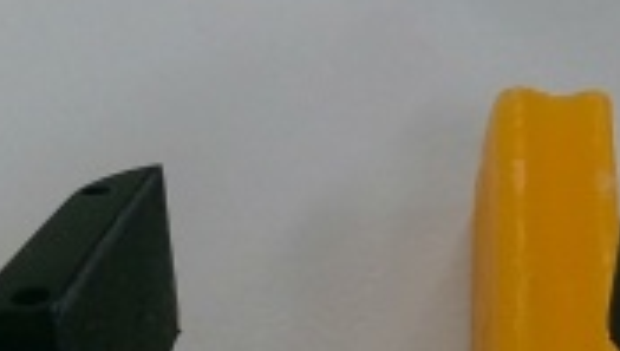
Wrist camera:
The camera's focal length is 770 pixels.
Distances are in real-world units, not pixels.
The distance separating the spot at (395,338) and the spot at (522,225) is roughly 0.073 metres.
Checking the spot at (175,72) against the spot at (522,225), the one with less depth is the spot at (522,225).
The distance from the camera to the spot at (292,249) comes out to 0.250 metres.
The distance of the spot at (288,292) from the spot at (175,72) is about 0.097 metres.
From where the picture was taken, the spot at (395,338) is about 0.233 metres away.
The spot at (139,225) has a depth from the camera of 0.098 metres.
